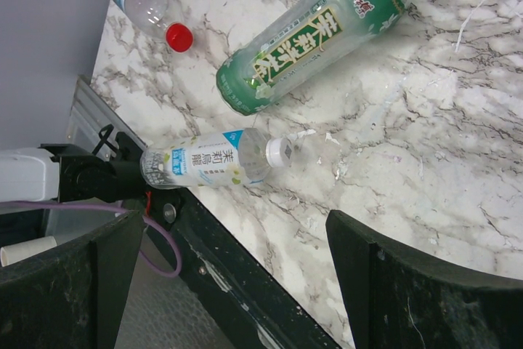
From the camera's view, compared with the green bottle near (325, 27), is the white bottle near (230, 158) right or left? left
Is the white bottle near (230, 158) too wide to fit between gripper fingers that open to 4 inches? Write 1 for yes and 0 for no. 0
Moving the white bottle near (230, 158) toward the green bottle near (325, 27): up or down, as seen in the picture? up
